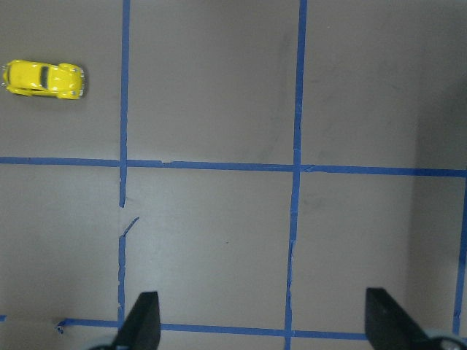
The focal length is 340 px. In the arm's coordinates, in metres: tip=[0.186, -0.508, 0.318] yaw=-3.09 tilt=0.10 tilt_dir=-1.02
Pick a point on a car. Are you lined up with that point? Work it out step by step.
Car: at (26, 78)
Where the gripper would land: (255, 214)
Gap right in the picture: about -0.302 m
Gap up in the picture: about 0.191 m
Picture right, in the arm's axes = (cos(yaw), sin(yaw)) = (cos(-3.09), sin(-3.09)) = (-0.999, -0.052)
Picture up, in the arm's axes = (-sin(yaw), cos(yaw)) = (0.052, -0.999)
Move = gap right * picture right + gap up * picture up = -0.302 * (-0.999, -0.052) + 0.191 * (0.052, -0.999) = (0.312, -0.175) m
Goal = tip + move = (0.186, -0.508) + (0.312, -0.175) = (0.498, -0.683) m
Distance to move = sqrt(0.312^2 + (-0.175)^2) = 0.358 m
Lined up (within 0.02 m)? 0.358 >= 0.02, so no
